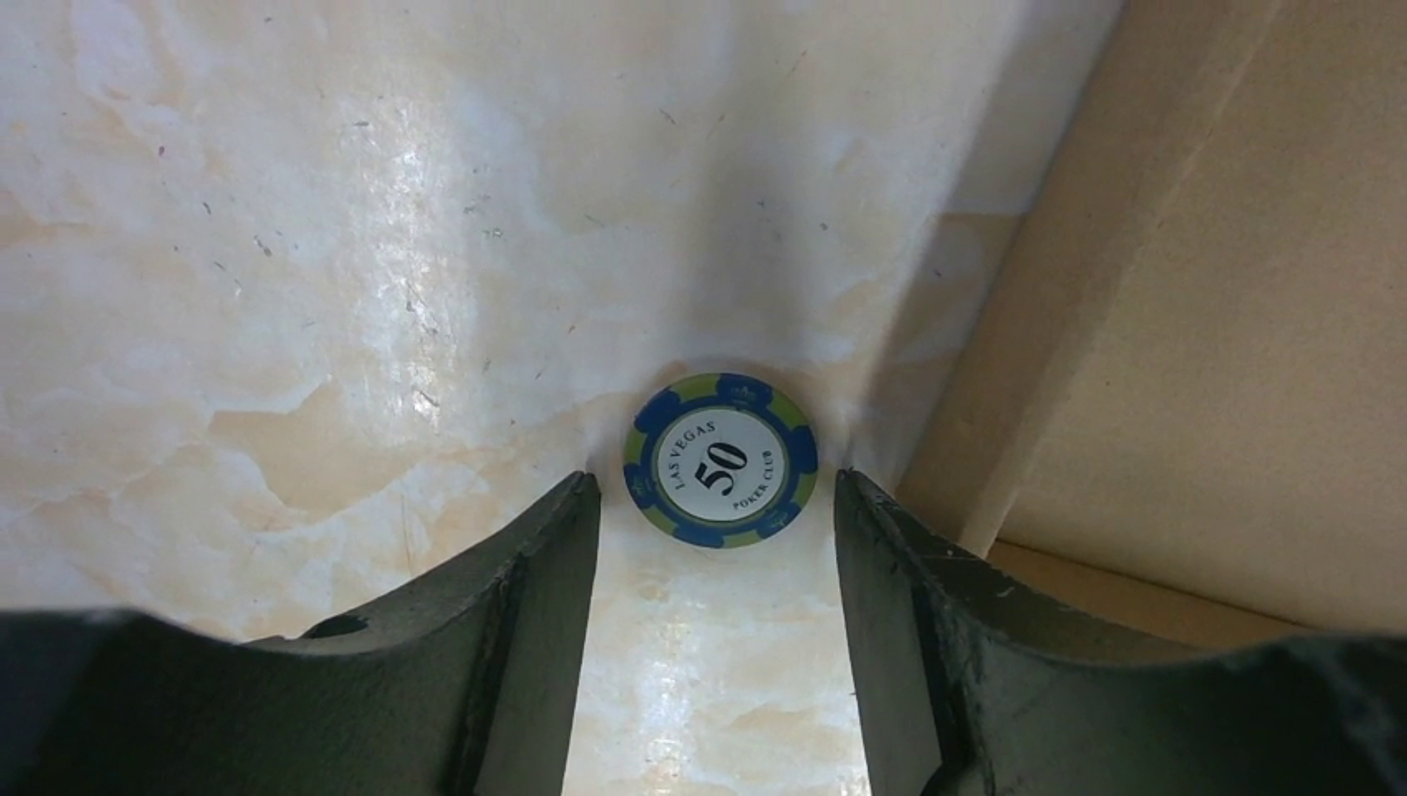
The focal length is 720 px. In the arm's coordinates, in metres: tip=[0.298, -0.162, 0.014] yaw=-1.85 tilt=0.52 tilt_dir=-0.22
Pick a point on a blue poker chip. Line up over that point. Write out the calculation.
Blue poker chip: at (720, 440)
Spot straight below the gripper: (714, 490)
Offset right in the image ≈ 0.002 m
Offset up in the image ≈ 0.011 m
Image right, in the arm's axes = (cos(yaw), sin(yaw)) = (cos(-1.85), sin(-1.85)) = (-0.276, -0.961)
Image up, in the arm's axes = (-sin(yaw), cos(yaw)) = (0.961, -0.276)
Move = offset right × image right + offset up × image up = 0.002 × (-0.276, -0.961) + 0.011 × (0.961, -0.276) = (0.010, -0.005) m
Target = tip + move = (0.298, -0.162) + (0.010, -0.005) = (0.308, -0.167) m
Length of the move = √(0.010² + (-0.005)²) = 0.011 m
Already lined up (within 0.02 m)? 0.011 < 0.02, so yes
